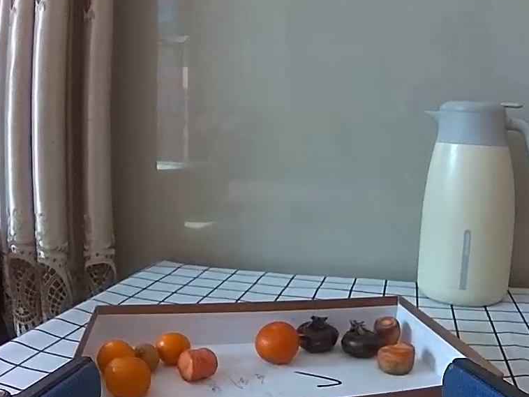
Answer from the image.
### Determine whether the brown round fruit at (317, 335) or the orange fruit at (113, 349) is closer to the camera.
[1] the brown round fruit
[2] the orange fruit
2

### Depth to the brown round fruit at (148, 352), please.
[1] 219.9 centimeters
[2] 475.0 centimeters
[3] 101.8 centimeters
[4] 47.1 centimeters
4

